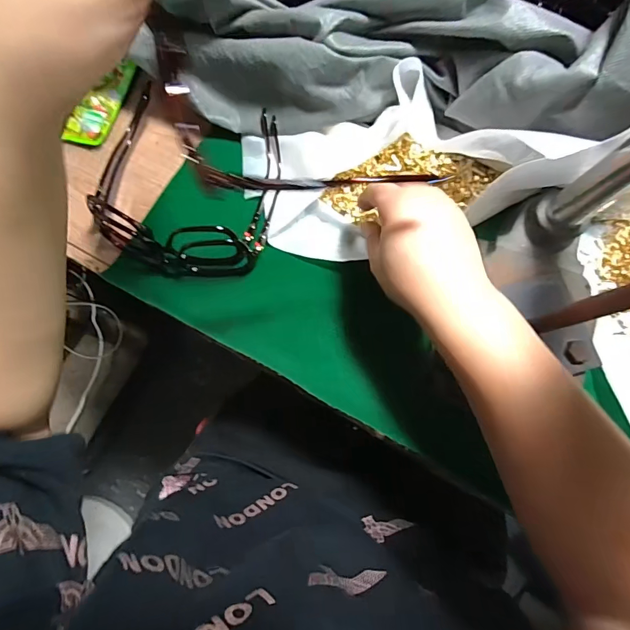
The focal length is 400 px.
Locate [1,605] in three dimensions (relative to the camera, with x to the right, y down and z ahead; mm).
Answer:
(-118, 108, 147)

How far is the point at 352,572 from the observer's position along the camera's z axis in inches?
10.11

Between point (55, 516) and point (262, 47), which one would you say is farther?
point (262, 47)

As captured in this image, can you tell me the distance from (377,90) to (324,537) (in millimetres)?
357

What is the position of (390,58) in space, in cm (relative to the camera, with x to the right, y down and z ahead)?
(6.0, -20.7, 32.0)

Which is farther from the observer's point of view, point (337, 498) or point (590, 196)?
point (337, 498)

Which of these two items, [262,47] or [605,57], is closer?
[605,57]

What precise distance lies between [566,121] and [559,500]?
252 millimetres

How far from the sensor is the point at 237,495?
1.197 feet

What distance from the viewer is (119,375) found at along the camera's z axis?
36.35 inches

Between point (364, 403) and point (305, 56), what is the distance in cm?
28.2

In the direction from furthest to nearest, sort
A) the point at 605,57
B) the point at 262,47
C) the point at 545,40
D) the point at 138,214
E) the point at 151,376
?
1. the point at 151,376
2. the point at 138,214
3. the point at 262,47
4. the point at 545,40
5. the point at 605,57

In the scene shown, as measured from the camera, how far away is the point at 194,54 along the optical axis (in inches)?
13.56

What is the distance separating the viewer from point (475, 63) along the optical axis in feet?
1.051

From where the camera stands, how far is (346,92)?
1.072 ft

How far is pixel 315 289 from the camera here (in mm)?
353

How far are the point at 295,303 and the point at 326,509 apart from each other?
0.583 feet

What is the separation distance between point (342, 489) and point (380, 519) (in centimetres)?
5.8

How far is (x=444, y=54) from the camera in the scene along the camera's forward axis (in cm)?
32.9

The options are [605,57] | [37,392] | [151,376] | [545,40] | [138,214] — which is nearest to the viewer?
[37,392]

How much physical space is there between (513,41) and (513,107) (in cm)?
4.6

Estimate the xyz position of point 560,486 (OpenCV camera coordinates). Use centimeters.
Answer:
(13.2, 9.2, 22.6)

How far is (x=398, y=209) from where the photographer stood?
10.44 inches
